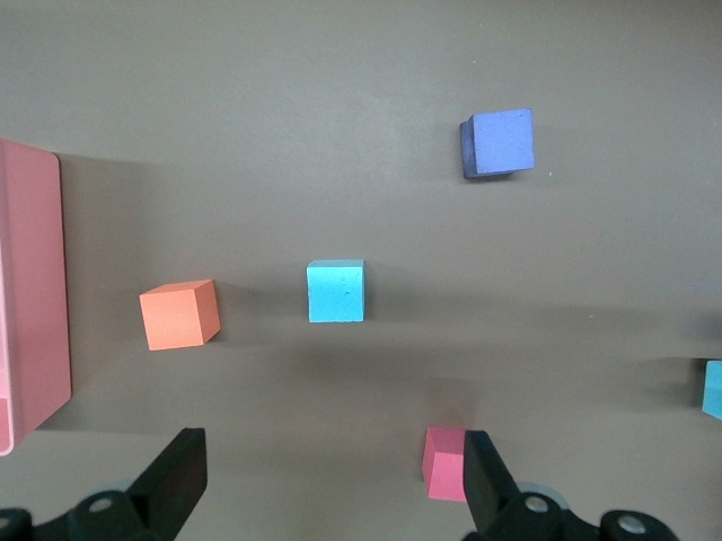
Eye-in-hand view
### Is the horizontal gap from the orange cube located at [177, 316] to the right edge bigger than half the image width?
Yes

### If the gripper must move away from the red cube located at [446, 462], should it shift right or left in this view?
Left

### If the gripper shifted slightly right, as seen from its camera, would its distance to the red cube located at [446, 462] become smaller or larger?
Smaller

### Would the purple cube located at [498, 143] mostly fit inside a crop of the image's left half?
No

### Starting at the purple cube located at [498, 143] in the picture, which horizontal direction leads toward the blue block located at [336, 290], left or right?
Left

### To make space for a caption beside the orange cube located at [177, 316], away from the blue block located at [336, 290], should the image be padded on the left or right edge?
Left

